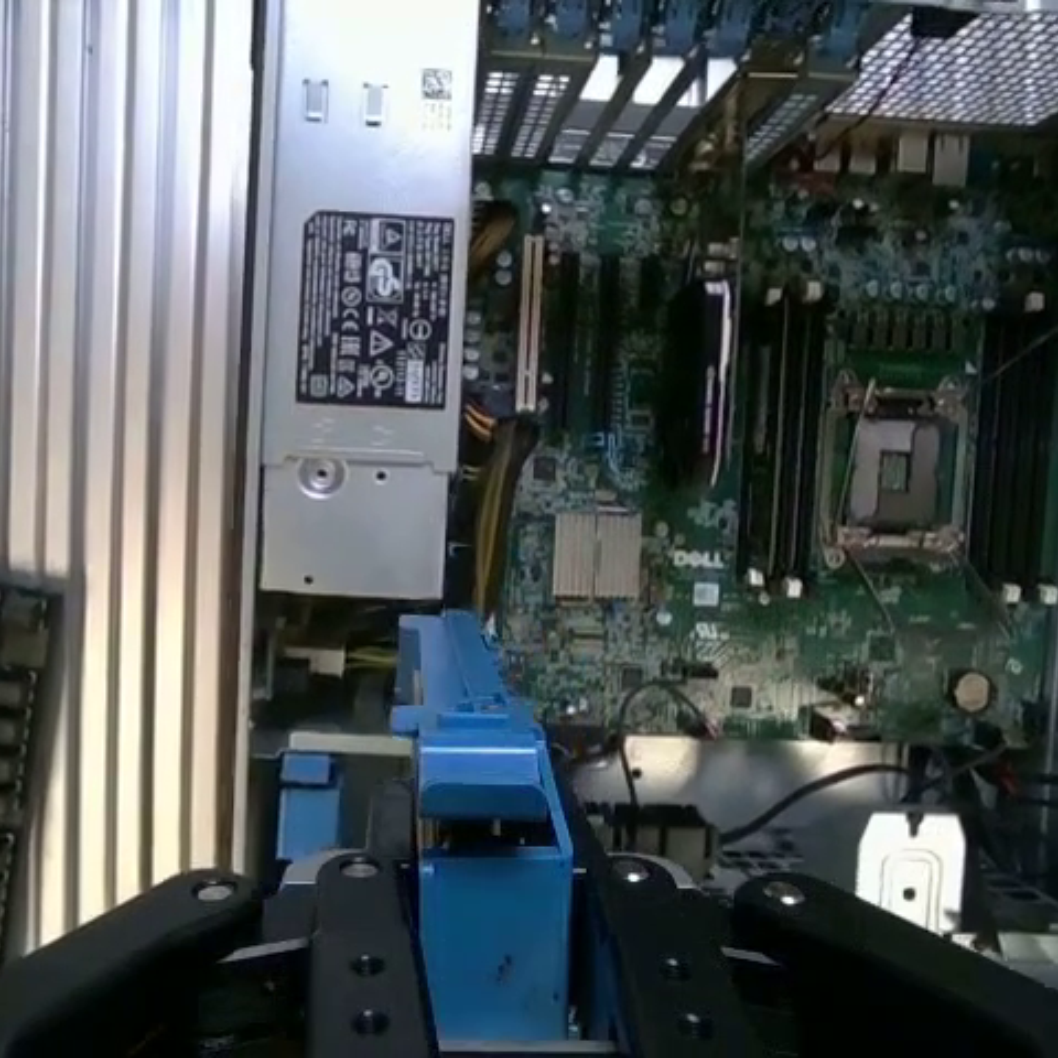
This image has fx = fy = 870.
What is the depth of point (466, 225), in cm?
29.1
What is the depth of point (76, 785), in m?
0.47
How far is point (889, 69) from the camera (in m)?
0.34
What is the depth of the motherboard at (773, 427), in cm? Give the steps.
Actual size ≈ 29.1 cm
Edge pixels: (773, 173), (773, 737)
Size in pixels = 737 − 173 = 564 px
Depth = focal length × actual size / size in pixels = 870 × 29.1 / 564 = 44.9 cm
